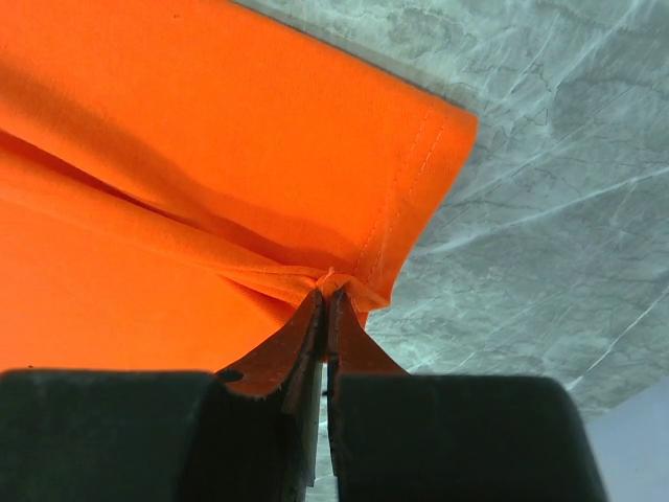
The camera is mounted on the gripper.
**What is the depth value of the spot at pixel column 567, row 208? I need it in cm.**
16 centimetres

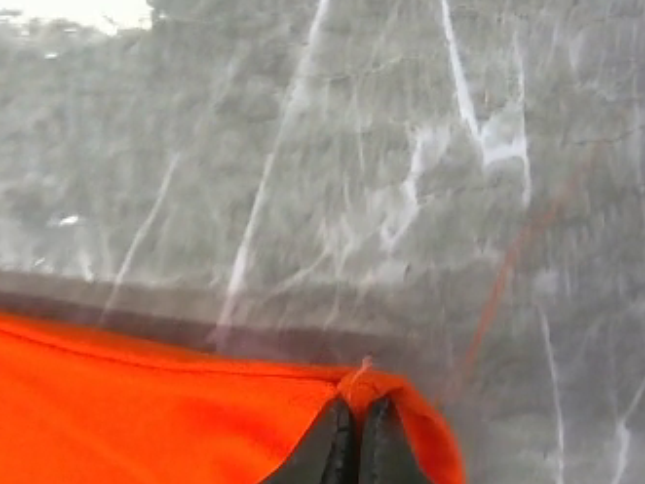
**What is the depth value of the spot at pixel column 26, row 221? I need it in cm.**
16 centimetres

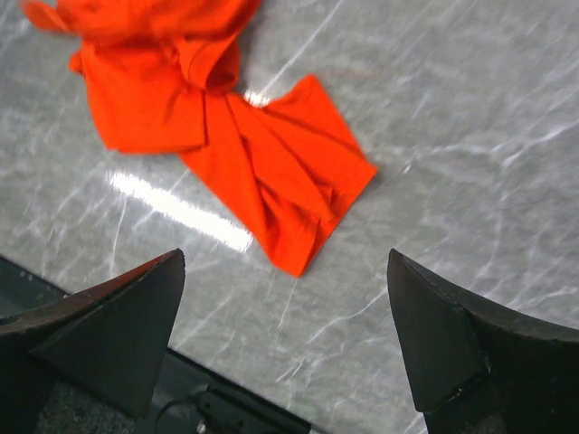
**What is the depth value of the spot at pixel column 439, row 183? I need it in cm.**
33 centimetres

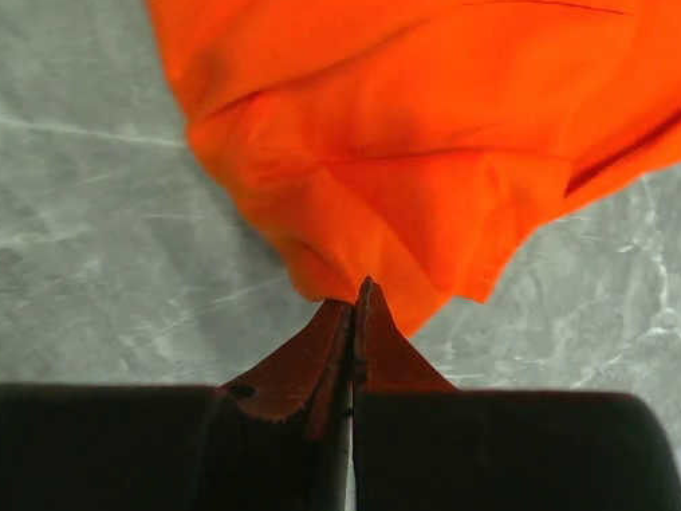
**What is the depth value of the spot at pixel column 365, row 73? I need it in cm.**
16 centimetres

